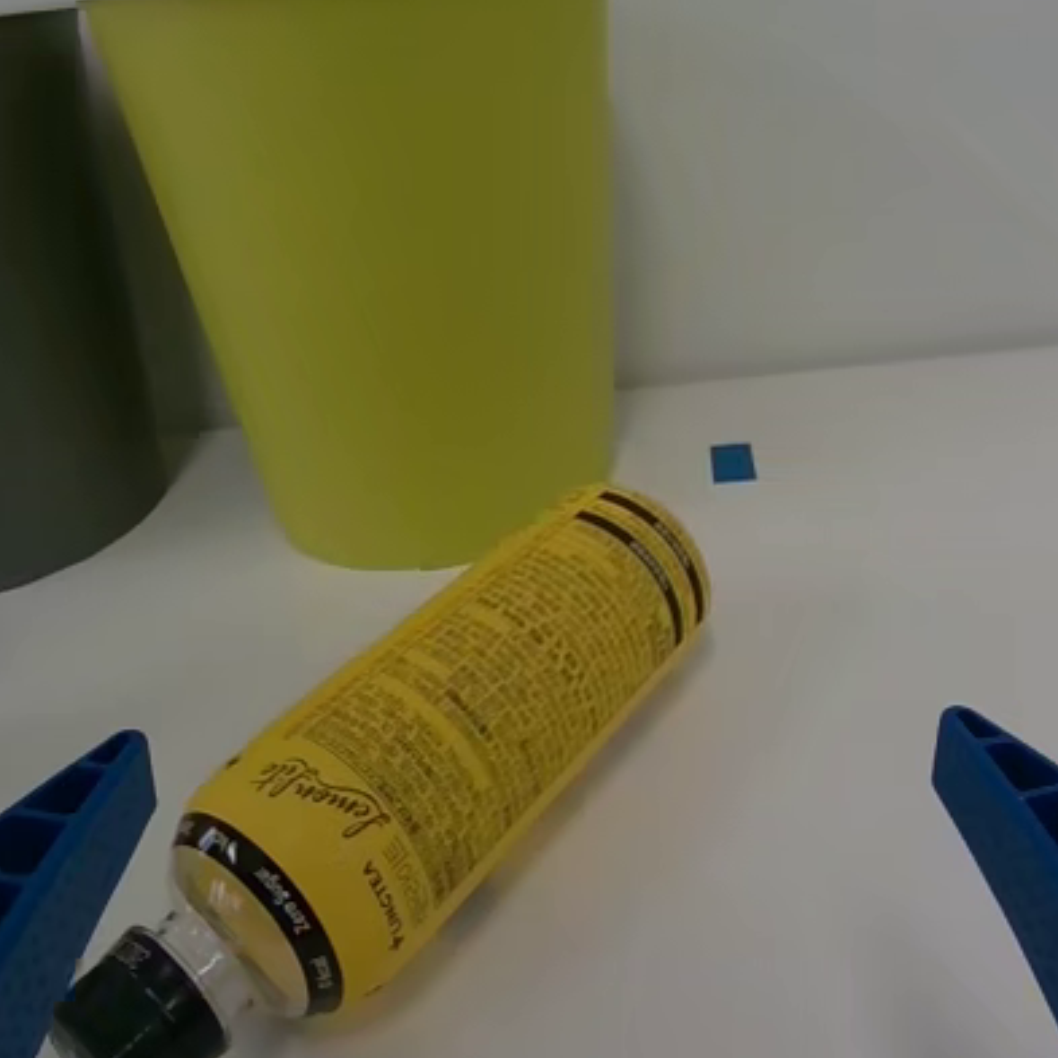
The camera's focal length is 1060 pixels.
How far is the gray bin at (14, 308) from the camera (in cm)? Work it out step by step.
Actual size ~ 23.5 cm
Edge pixels: (34, 14), (34, 577)
Apparent size = 577 - 14 = 563 px
Depth = focal length * actual size / apparent size = 1060 * 23.5 / 563 = 44.2 cm
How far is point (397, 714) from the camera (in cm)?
24.9
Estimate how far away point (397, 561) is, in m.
0.432
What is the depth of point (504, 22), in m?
0.341
